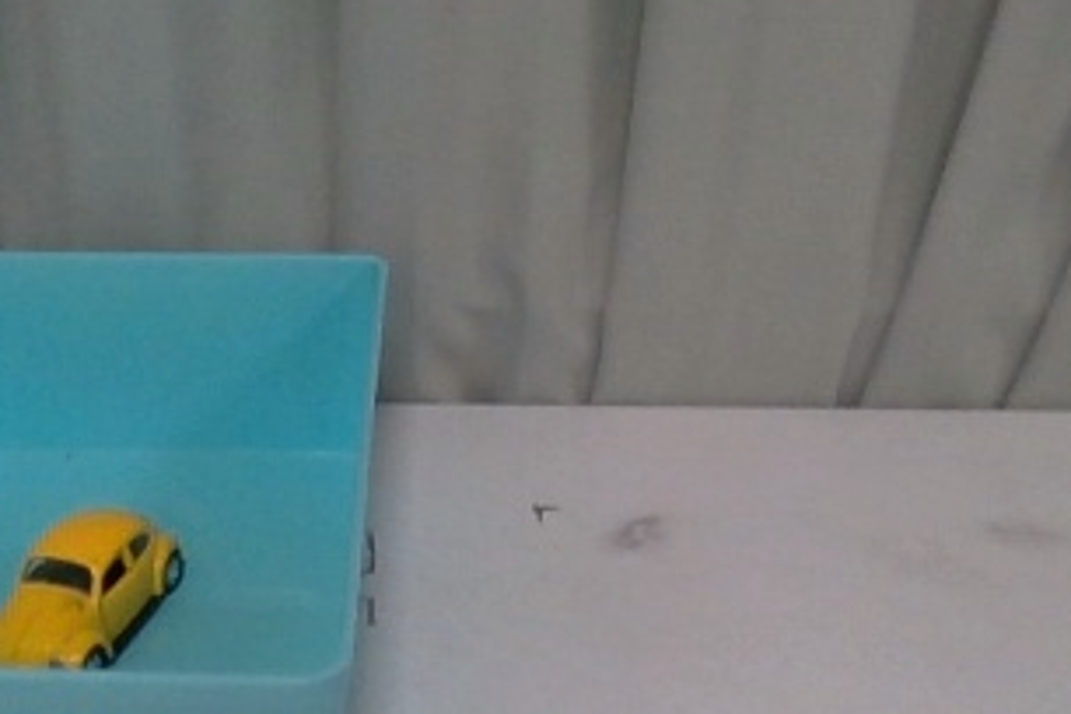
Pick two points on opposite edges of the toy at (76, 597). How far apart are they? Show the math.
Actual span ≈ 4.9 cm
Endpoints: (26, 564), (134, 635)
Span in the image = sqrt((134 - 26)^2 + (635 - 564)^2) = 129 px
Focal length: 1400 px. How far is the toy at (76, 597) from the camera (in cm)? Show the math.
Depth = focal length * actual span / span in the image = 1400 * 4.9 / 129 = 53.2 cm
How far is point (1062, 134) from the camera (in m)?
0.612
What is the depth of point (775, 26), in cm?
58.3
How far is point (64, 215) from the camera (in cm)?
63.8
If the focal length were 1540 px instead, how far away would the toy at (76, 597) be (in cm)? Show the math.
Depth = focal length * actual span / span in the image = 1540 * 4.9 / 129 = 58.5 cm
